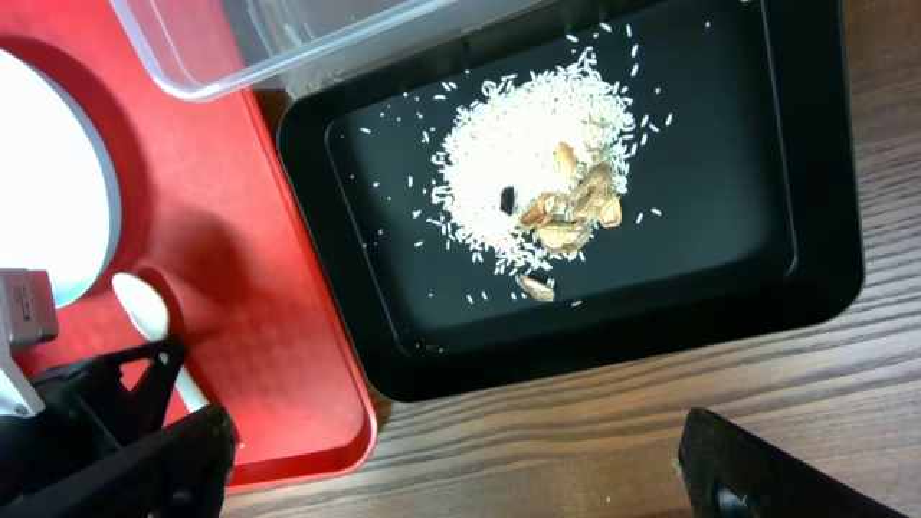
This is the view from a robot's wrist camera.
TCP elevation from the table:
20.1 cm.
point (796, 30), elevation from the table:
1.9 cm.
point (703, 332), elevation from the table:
2.3 cm.
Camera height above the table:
28.2 cm.
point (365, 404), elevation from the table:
1.6 cm.
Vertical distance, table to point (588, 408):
0.0 cm.
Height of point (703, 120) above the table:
0.0 cm.
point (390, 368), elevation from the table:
2.1 cm.
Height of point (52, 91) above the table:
1.9 cm.
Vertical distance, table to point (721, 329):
2.4 cm.
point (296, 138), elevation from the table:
3.0 cm.
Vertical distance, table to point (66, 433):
10.9 cm.
